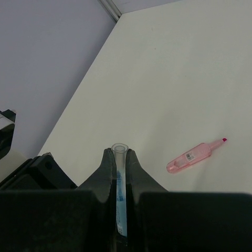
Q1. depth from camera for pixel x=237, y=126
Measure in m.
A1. From the viewpoint of this photo, pixel x=237, y=126 is 0.356 meters away.

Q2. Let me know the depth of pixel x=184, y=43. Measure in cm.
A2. Relative to the camera, pixel x=184, y=43 sits at a depth of 52.5 centimeters.

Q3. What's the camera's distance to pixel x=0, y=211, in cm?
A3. From the viewpoint of this photo, pixel x=0, y=211 is 3.2 centimeters away.

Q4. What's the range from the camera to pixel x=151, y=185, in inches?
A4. The camera is separated from pixel x=151, y=185 by 3.2 inches.

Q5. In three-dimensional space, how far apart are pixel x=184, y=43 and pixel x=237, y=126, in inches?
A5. From pixel x=184, y=43 to pixel x=237, y=126 it is 10.8 inches.

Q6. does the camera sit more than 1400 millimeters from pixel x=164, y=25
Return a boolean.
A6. False

